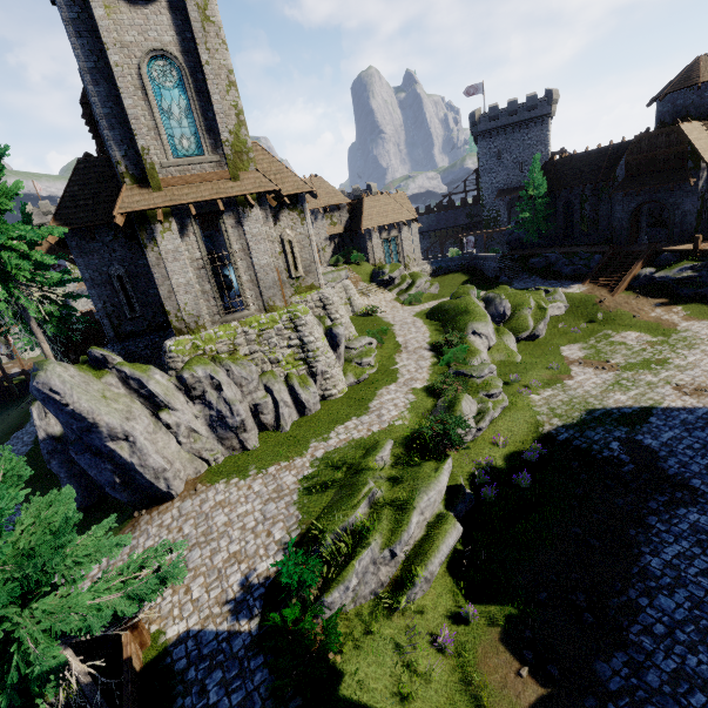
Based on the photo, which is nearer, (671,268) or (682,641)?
(682,641)

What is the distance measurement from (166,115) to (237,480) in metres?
15.5

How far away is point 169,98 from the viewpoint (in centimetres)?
1568

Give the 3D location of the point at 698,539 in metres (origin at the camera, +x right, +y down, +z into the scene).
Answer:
(10.69, 5.77, 11.79)

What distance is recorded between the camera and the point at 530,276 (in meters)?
38.8

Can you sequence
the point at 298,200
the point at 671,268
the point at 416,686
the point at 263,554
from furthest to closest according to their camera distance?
the point at 671,268 → the point at 298,200 → the point at 263,554 → the point at 416,686

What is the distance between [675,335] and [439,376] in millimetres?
17453

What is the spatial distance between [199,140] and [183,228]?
12.6 ft

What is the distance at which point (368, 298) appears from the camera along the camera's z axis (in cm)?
3553

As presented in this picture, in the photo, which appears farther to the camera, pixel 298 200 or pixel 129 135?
pixel 298 200

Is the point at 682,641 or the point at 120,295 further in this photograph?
the point at 120,295

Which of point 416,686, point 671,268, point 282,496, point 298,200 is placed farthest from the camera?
point 671,268

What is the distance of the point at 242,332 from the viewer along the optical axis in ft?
61.1

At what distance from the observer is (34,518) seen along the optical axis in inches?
336

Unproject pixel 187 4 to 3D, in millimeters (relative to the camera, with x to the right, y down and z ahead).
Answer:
(-6583, -13807, 14846)

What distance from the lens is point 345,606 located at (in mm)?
10217

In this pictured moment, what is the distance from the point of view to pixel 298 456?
52.2 ft

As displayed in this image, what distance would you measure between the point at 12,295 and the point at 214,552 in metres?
12.7

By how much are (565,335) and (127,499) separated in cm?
2914

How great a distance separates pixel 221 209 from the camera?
16.7 meters

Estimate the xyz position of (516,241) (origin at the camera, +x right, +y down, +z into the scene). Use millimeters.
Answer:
(19100, -13288, 44695)

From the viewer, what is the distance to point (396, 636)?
9.93 m

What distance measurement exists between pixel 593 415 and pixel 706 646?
1044cm
